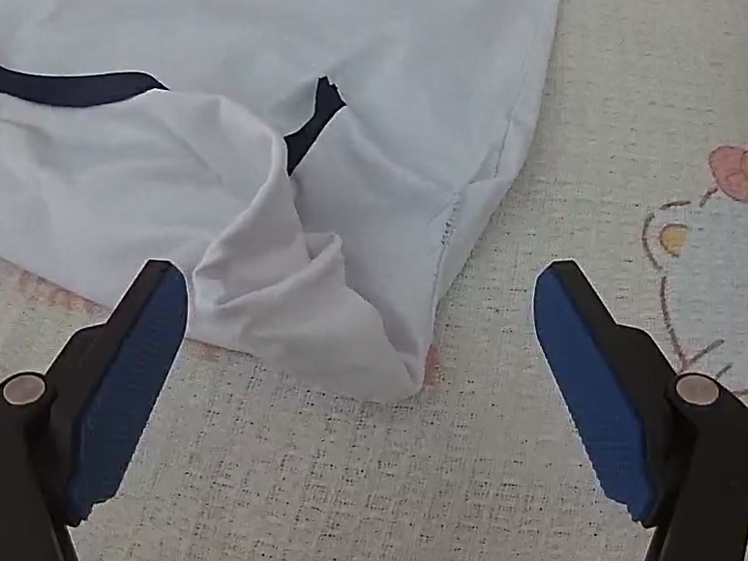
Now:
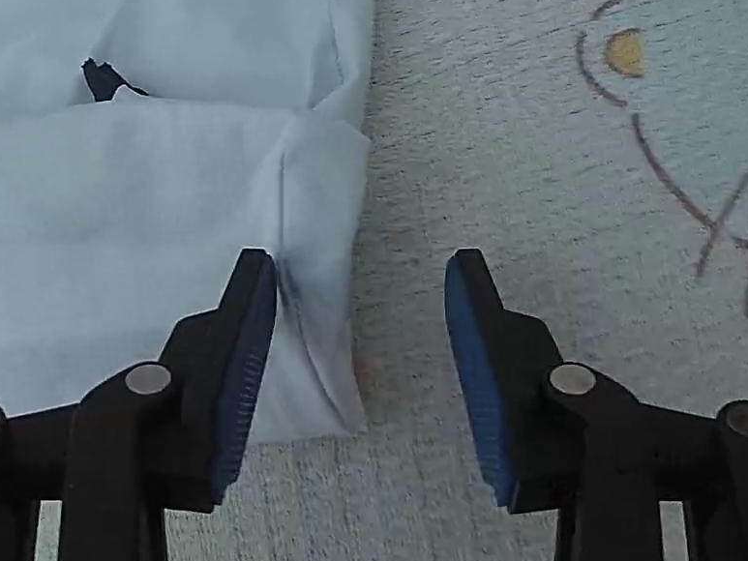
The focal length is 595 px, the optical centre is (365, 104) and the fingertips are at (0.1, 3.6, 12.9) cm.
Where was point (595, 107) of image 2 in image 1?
[642, 263]
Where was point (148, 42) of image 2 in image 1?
[368, 86]
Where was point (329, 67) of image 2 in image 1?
[490, 164]
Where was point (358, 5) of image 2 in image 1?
[526, 135]
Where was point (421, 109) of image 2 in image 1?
[534, 218]
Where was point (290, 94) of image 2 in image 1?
[461, 172]
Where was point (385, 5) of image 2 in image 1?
[536, 141]
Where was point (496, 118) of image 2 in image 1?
[579, 243]
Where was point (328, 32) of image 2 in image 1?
[500, 143]
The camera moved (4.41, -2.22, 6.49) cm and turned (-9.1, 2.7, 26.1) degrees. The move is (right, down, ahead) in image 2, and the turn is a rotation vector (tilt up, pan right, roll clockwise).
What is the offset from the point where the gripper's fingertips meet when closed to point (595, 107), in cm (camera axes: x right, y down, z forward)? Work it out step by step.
Same point in image 1: (642, 263)
Lens distortion: large, but it has little effect on this depth
With the camera's turn undone = (642, 263) rotated by (9.1, -2.7, -26.1) degrees = (625, 40)
Shift in y = 40 - 107 = -67 px
Pixels from centre = 40 - 104 = -64 px
Depth = (focal length * move down - pixels from centre * move ahead) / shift = (595 * (-2.22) - (-64) * 6.49) / (-67) = (-1320.9 - (-415.36)) / (-67) = -905.54 / (-67) = 13.5 cm
Right of the camera ~ 5.5 cm
Down from the camera ~ 0.1 cm
Offset = (right, down, depth) - fingertips = (5.5, 0.1, 13.5) - (0.1, 3.6, 12.9) = (5.4, -3.5, 0.6) cm
Between the fingers? no
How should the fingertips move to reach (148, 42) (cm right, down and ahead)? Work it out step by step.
Same point in image 1: (368, 86)
Lens distortion: small
With the camera's turn undone = (368, 86) rotated by (9.1, -2.7, -26.1) degrees = (311, 0)
Shift in x = 311 - 148 = 163 px
Pixels from centre = 311 - 365 = -54 px
Depth = (focal length * move right - pixels from centre * move ahead) / shift = (595 * 4.41 - (-54) * 6.49) / 163 = (2623.95 - (-350.46)) / 163 = 2974.41 / 163 = 18.2 cm
Right of the camera ~ -7.0 cm
Down from the camera ~ -2.0 cm
Offset = (right, down, depth) - fingertips = (-7.0, -2.0, 18.2) - (0.1, 3.6, 12.9) = (-7.1, -5.6, 5.3) cm
Between the fingers? no
